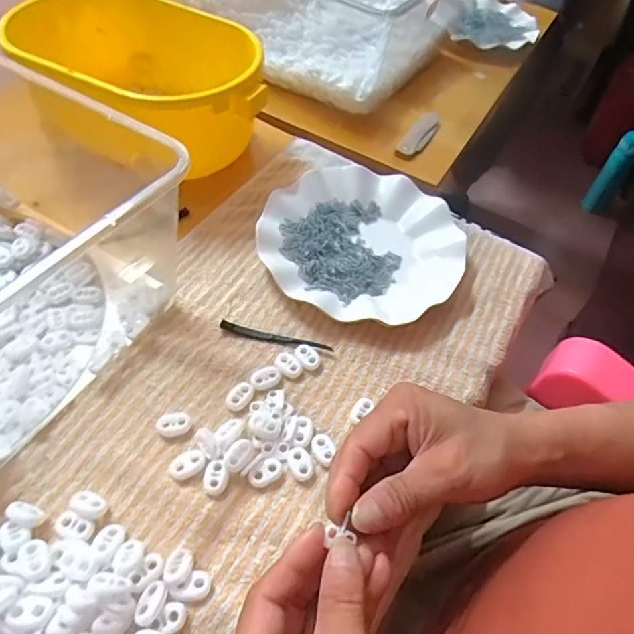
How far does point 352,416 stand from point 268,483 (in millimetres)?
74

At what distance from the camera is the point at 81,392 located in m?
0.376

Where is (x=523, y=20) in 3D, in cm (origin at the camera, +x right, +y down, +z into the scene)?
(33.5, -48.0, 78.7)

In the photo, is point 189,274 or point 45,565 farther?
point 189,274

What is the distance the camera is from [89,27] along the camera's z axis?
1.801 ft

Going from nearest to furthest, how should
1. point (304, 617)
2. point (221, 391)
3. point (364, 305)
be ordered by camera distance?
point (304, 617), point (221, 391), point (364, 305)

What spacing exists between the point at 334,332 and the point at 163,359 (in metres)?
0.131

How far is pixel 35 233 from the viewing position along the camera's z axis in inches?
17.41

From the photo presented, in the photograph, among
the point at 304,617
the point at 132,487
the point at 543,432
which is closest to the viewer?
the point at 304,617

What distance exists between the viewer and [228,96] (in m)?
0.443

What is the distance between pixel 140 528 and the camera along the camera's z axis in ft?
1.076

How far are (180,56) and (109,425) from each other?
0.403 metres

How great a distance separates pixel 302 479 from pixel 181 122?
12.20 inches

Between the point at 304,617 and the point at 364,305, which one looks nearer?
the point at 304,617

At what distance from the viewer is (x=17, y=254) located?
435mm

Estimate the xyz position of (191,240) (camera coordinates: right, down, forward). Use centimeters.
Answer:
(-11.1, -6.8, 46.2)

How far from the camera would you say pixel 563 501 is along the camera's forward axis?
0.342 metres

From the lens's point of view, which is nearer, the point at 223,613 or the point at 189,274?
the point at 223,613

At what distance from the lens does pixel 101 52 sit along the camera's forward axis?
0.569 meters

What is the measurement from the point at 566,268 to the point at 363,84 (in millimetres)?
994

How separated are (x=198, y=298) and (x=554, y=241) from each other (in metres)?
1.153

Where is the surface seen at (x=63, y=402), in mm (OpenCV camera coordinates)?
(-172, 58, 368)

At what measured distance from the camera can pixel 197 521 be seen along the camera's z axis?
330mm
